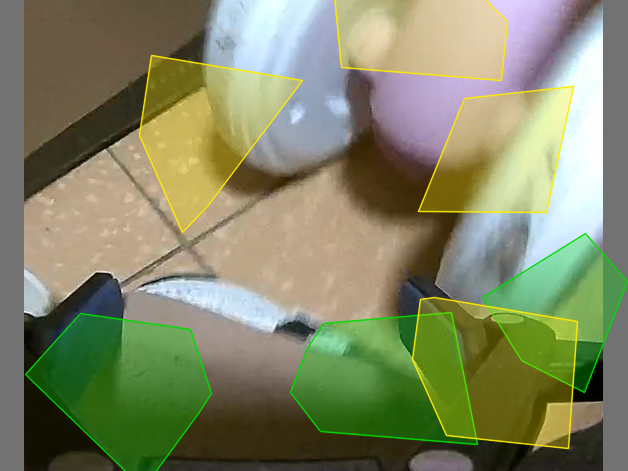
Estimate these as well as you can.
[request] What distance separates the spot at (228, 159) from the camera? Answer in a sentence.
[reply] I'd estimate 297 millimetres.
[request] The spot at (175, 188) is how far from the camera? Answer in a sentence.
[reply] The depth is 286 millimetres.
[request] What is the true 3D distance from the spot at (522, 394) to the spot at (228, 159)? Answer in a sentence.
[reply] I'd say 236 millimetres.
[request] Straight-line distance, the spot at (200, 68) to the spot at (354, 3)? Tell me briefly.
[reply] roughly 128 millimetres
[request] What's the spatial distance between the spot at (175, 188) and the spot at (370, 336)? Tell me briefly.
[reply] Somewhere around 114 millimetres.
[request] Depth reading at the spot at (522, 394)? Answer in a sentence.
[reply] It's about 80 millimetres away.
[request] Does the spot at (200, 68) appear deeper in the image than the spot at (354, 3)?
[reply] Yes.
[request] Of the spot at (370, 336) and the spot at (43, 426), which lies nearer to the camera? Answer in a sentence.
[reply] The spot at (43, 426) is nearer.
